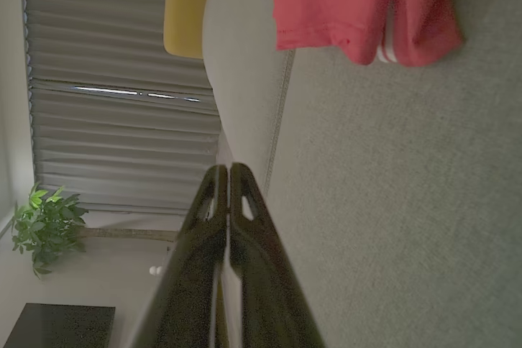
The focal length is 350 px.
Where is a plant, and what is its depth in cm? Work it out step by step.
Position in the image: (47, 223)
Edge pixels: (13, 248), (77, 204)
Apparent span = √((77 - 13)² + (248 - 204)²) = 78 px
Actual span ≈ 69.5 cm
Depth = focal length × actual span / apparent span = 350 × 69.5 / 78 = 311.9 cm
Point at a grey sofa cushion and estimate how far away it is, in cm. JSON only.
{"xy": [248, 69], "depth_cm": 69.0}
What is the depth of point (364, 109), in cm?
22.0
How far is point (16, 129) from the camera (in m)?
3.717
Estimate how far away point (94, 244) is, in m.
3.696
